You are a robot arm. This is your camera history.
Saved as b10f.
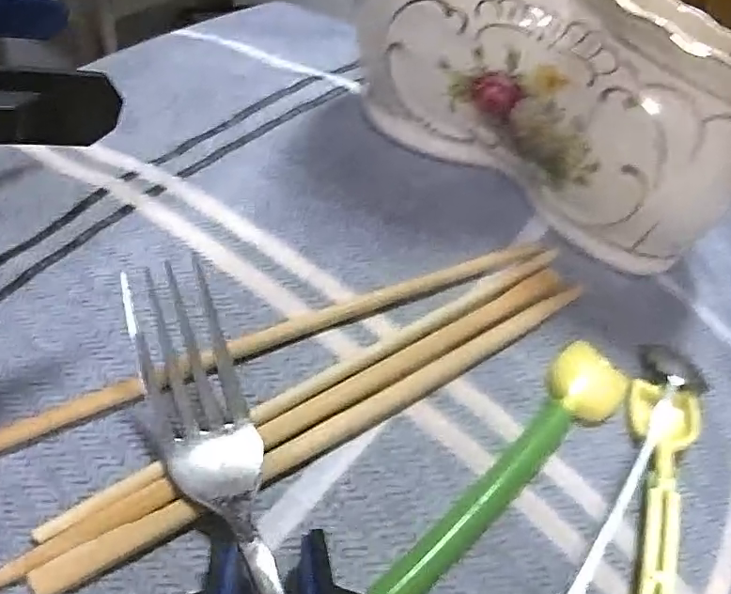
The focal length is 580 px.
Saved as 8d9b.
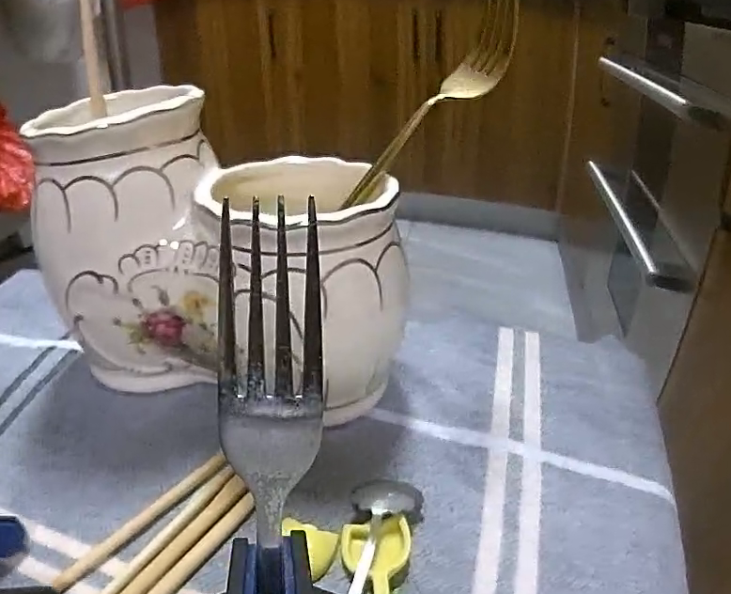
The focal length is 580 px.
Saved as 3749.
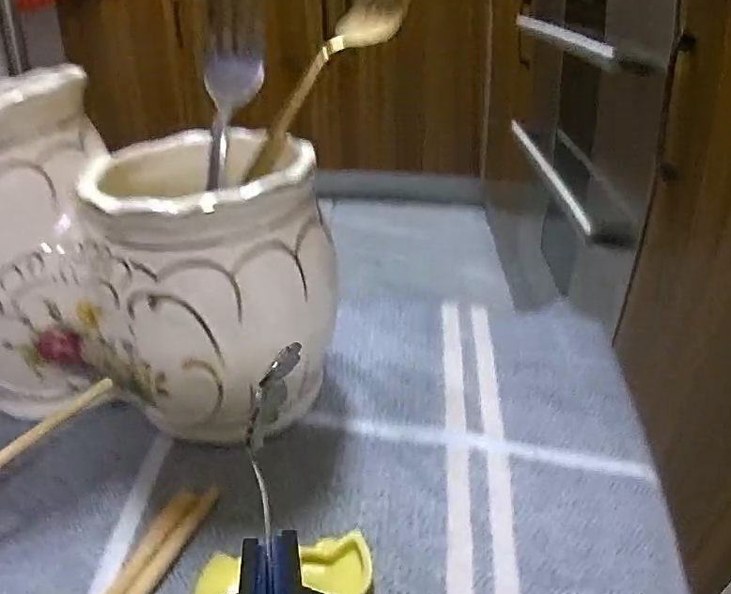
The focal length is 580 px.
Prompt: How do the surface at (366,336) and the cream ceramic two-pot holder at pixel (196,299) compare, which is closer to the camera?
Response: cream ceramic two-pot holder at pixel (196,299)

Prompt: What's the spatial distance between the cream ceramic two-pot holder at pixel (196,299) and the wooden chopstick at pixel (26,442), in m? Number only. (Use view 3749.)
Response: 0.086

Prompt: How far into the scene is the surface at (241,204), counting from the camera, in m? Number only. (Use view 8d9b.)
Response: 0.244

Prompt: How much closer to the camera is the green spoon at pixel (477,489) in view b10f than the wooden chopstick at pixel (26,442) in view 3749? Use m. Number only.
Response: 0.038

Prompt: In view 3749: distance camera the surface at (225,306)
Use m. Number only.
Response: 0.170

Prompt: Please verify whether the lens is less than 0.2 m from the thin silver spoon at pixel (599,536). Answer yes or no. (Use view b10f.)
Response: yes

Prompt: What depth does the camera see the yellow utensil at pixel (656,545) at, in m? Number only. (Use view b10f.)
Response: 0.132

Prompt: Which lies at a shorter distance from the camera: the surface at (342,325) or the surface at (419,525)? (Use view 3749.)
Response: surface at (419,525)

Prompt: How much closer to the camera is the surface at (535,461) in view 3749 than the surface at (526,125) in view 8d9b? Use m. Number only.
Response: 1.338

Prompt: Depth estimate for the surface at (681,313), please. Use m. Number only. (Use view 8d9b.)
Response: 0.622

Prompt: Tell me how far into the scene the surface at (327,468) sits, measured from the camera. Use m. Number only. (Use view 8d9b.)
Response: 0.225

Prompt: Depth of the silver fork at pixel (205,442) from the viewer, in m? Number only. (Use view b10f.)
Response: 0.130

